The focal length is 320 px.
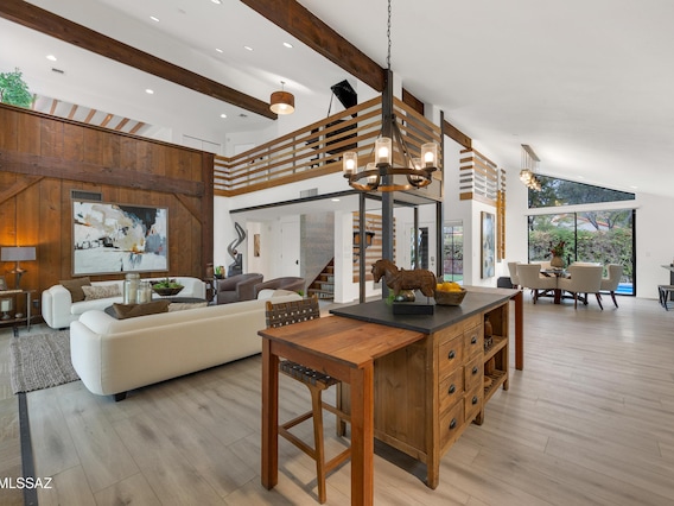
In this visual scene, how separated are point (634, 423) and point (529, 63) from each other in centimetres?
330

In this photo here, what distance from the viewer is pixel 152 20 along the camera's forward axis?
5183 millimetres

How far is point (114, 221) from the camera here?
639 centimetres

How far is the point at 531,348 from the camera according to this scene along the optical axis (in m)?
4.17

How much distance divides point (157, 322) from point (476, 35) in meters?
4.05

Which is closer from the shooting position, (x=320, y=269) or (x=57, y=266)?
(x=57, y=266)

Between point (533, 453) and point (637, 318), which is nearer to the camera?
point (533, 453)

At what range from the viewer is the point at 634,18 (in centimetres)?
235

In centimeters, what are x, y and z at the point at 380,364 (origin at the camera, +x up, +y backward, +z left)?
(-69, -202, -27)

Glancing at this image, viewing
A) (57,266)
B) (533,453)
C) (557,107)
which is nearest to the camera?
(533,453)

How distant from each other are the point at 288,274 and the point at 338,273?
2071 millimetres

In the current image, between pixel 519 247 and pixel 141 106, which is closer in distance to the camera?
pixel 141 106

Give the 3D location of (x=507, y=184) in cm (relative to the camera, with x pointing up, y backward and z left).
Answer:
(215, -1029, -536)

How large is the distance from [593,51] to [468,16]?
1114mm

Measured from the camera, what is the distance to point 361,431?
4.55 ft

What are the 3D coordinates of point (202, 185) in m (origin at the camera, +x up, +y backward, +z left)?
(1.64, -7.84, 3.32)

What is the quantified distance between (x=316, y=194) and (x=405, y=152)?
3.31m

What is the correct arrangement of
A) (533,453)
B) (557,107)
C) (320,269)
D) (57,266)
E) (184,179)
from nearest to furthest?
(533,453)
(557,107)
(57,266)
(184,179)
(320,269)

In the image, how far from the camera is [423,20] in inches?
124

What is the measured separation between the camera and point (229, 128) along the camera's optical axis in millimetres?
9694

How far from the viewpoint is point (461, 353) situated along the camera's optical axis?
6.87ft

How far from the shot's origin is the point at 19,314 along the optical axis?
5.15 meters

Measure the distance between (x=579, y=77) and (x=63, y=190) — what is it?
7.97 metres
